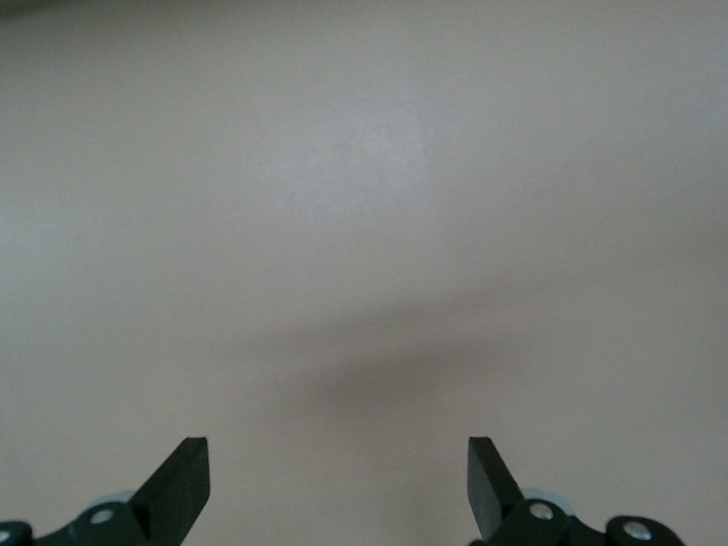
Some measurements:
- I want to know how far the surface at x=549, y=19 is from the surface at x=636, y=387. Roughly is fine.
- 47cm
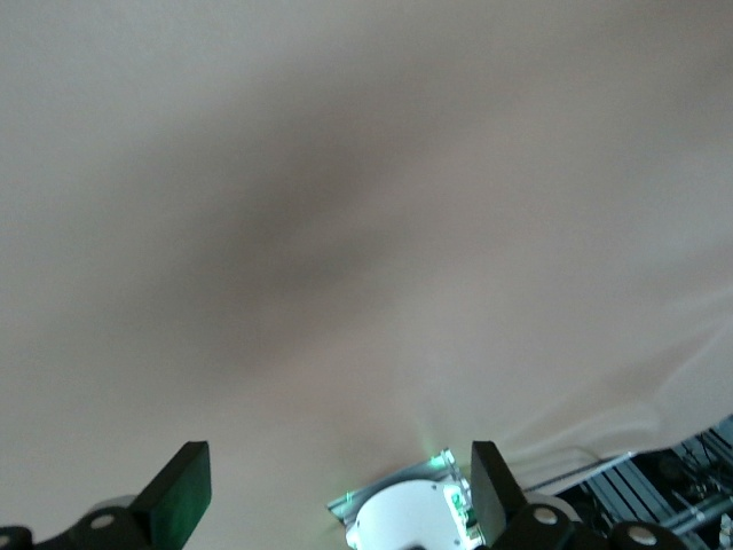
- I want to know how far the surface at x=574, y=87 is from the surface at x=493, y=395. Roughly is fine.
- 39cm
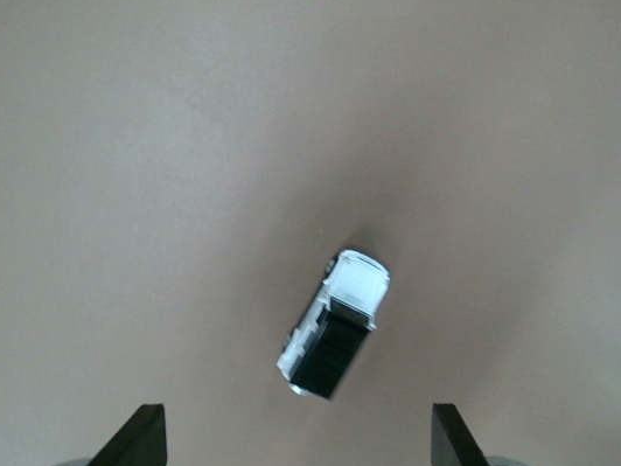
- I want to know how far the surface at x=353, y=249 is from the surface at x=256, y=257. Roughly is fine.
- 9cm
